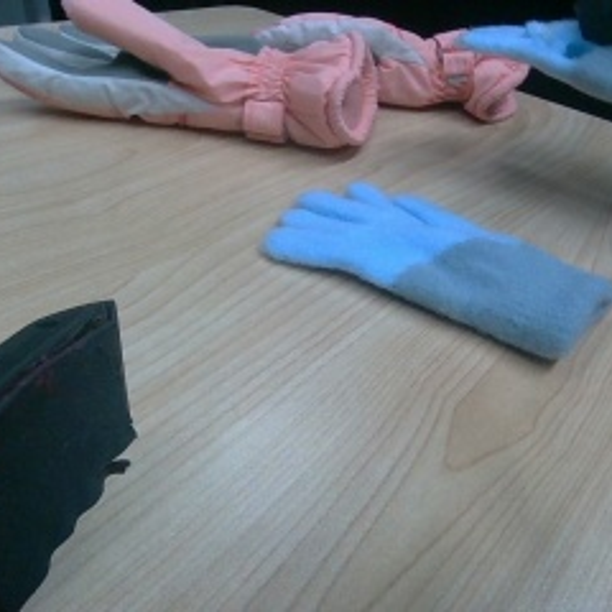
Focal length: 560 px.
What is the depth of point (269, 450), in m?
0.15
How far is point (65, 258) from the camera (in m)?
0.21
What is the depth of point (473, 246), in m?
0.22
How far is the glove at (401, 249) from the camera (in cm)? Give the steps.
Actual size ≈ 13.1 cm
Endpoints: (292, 208), (595, 322)
Size in the image = sqrt((595 - 292)^2 + (322 - 208)^2) = 324 px
Depth = focal length * actual size / size in the image = 560 * 13.1 / 324 = 22.6 cm
